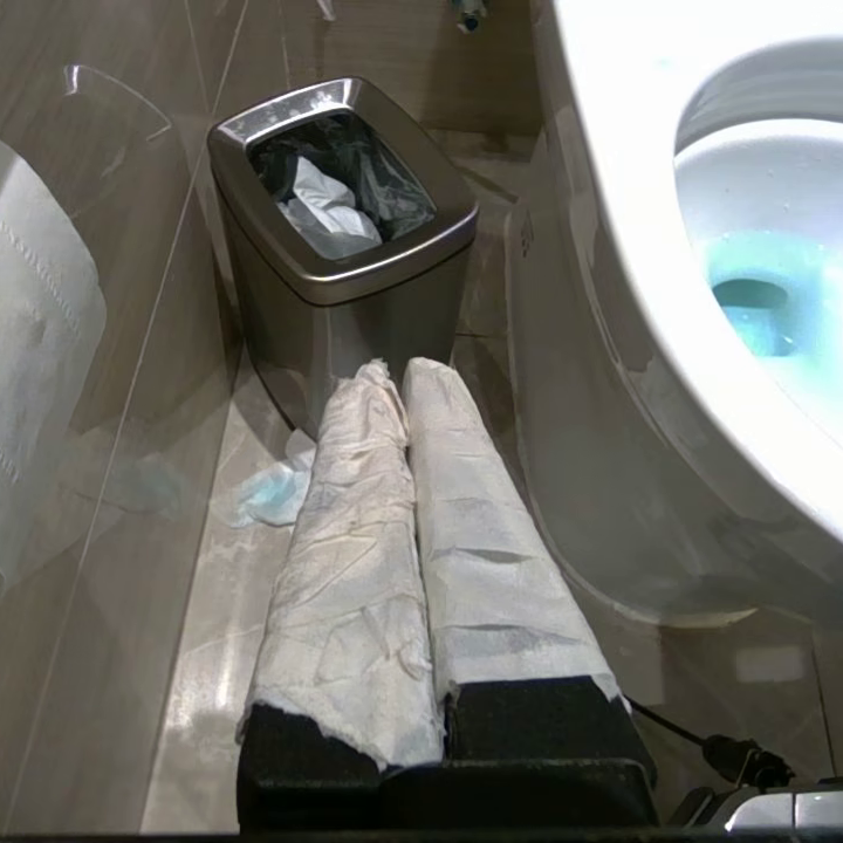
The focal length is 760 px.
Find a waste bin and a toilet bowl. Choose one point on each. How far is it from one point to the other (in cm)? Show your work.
Waste bin: at (337, 312), depth: about 63.0 cm
Toilet bowl: at (789, 282), depth: about 65.2 cm
Gap across the image: about 39.1 cm
Depth gap = 65.2 - 63.0 = 2.2 cm
Total distance = sqrt(gap across the image^2 + depth gap^2) = sqrt(39.1^2 + 2.2^2) = 39.2 cm
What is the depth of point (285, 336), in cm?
71.4
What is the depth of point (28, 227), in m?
0.222
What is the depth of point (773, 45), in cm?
52.9
